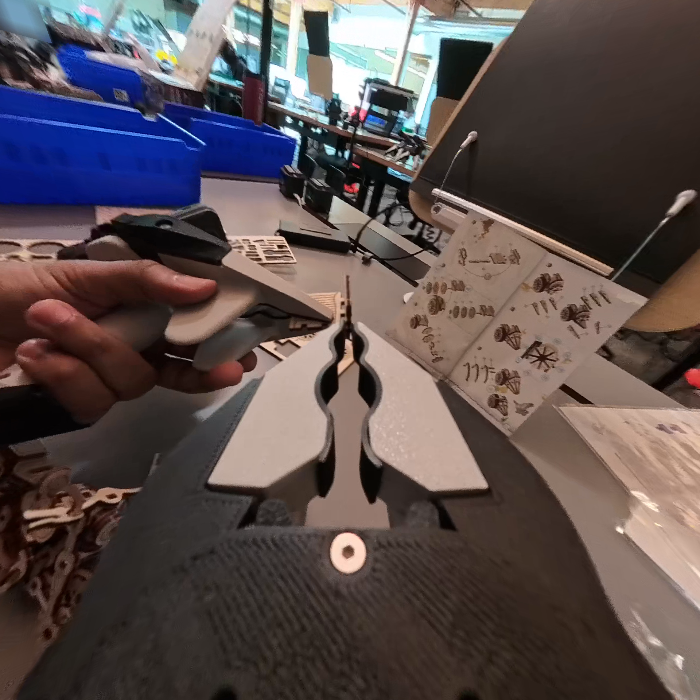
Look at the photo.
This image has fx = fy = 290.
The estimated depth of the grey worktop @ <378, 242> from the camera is 63.8 cm.
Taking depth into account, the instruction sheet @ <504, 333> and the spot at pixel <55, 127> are 59.8 cm apart.
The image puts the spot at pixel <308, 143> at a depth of 310.5 cm.
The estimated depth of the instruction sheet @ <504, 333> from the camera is 30.2 cm.
